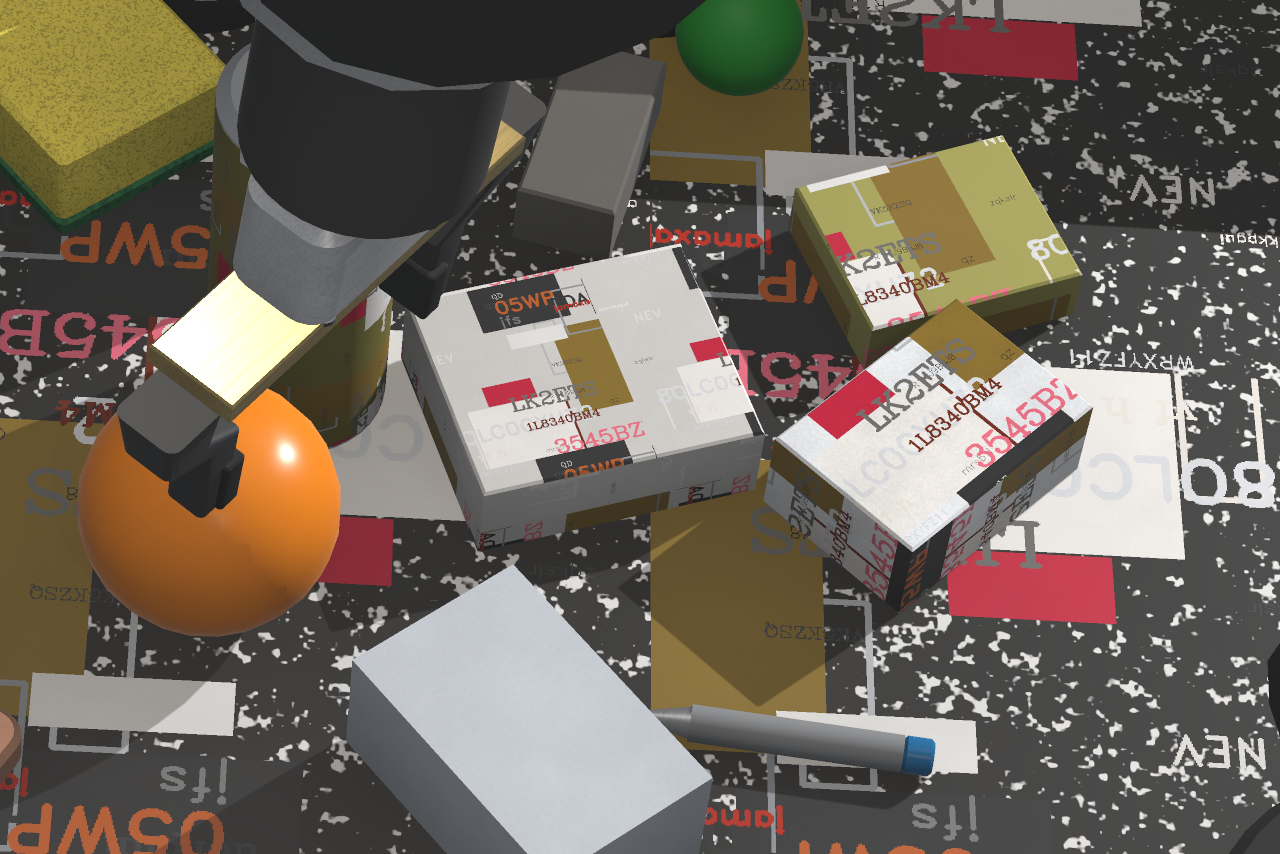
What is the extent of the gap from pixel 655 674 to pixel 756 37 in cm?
22.1

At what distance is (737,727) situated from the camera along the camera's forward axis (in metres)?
1.441

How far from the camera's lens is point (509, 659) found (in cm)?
141.2

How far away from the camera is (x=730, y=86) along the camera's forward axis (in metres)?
1.580

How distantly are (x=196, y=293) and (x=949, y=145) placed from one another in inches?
9.53

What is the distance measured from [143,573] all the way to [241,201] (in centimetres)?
10.6

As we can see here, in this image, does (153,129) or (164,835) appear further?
(153,129)

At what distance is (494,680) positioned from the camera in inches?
55.41

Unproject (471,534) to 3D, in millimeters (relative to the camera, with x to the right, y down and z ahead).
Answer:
(-49, 31, 1485)

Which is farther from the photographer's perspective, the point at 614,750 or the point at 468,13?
the point at 614,750

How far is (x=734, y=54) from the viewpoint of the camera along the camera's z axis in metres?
1.571

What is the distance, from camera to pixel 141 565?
1.413 metres

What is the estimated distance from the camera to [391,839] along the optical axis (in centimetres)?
142.0

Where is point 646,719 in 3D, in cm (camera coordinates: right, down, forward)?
(0.2, 8.0, 140.4)

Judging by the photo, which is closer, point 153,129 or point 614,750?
point 614,750

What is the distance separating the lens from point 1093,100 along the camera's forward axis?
161.2 centimetres

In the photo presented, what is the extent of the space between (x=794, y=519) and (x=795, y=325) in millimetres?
76

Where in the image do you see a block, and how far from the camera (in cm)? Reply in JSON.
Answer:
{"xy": [589, 154], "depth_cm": 154.8}
